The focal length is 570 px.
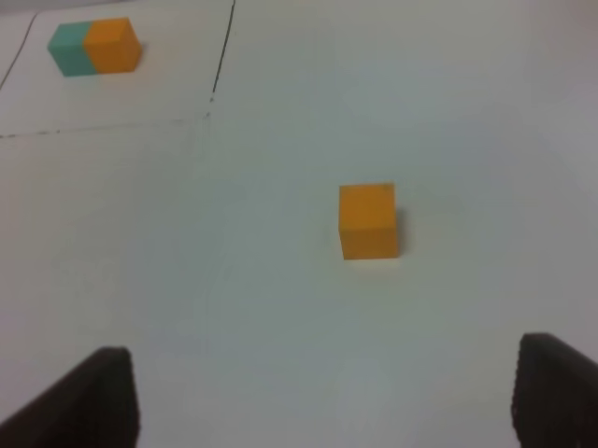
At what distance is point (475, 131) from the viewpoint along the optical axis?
0.485m

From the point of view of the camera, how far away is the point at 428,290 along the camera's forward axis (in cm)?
39.4

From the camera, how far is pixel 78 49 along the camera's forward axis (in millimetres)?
580

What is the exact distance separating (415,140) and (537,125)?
0.331 ft

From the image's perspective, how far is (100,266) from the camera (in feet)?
1.458

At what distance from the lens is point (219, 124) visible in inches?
21.01

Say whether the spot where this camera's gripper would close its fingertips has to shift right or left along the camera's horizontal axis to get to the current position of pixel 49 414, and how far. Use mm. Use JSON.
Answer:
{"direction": "left", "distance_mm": 42}

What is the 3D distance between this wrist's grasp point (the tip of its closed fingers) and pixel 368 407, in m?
0.247

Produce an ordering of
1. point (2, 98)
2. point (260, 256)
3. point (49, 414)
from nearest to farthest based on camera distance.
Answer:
point (49, 414) < point (260, 256) < point (2, 98)

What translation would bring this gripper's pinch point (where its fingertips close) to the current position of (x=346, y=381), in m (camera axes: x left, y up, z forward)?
(-0.026, -0.069, 0.241)

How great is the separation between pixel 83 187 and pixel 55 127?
0.097 meters

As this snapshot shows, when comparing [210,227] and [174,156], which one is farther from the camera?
[174,156]

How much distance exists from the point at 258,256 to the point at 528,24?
0.365 m

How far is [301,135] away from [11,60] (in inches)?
14.50

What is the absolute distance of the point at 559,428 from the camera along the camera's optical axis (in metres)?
0.101

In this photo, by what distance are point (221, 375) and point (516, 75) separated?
37.2 cm

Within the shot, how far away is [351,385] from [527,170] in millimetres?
225

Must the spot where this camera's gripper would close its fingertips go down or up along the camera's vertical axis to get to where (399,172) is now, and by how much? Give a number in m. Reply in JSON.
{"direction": "up", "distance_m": 0.073}

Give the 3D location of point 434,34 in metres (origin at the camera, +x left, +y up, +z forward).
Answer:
(-0.135, 0.192, 0.577)

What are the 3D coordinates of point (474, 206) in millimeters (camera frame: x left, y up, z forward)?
(-132, 14, 435)

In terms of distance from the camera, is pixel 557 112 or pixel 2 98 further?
pixel 2 98

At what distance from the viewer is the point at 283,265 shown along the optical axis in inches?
16.67

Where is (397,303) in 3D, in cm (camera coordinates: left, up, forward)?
(-6.6, -5.4, 39.1)

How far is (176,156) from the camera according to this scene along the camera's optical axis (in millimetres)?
513

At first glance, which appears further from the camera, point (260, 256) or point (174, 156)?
point (174, 156)

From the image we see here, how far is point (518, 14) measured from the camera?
1.903 feet

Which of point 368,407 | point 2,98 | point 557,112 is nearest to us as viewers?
point 368,407
